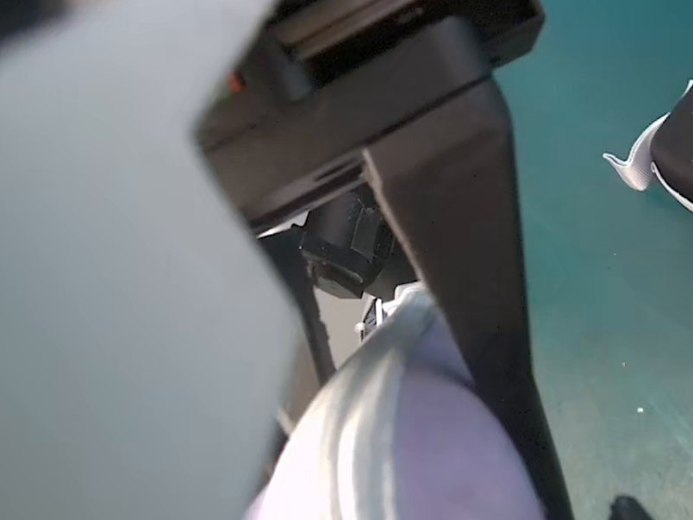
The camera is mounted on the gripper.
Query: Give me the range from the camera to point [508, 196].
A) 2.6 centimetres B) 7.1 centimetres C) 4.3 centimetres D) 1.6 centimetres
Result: B
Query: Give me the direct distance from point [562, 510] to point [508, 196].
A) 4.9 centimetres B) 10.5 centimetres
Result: A
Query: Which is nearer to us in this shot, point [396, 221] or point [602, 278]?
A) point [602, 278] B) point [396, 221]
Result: B
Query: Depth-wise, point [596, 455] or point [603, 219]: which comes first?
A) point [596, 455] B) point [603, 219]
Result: A
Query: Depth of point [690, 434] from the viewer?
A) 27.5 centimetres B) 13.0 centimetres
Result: A
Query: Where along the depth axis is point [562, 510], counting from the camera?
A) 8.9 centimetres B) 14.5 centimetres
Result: A
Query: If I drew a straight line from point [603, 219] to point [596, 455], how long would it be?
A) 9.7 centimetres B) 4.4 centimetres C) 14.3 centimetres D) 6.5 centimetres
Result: C
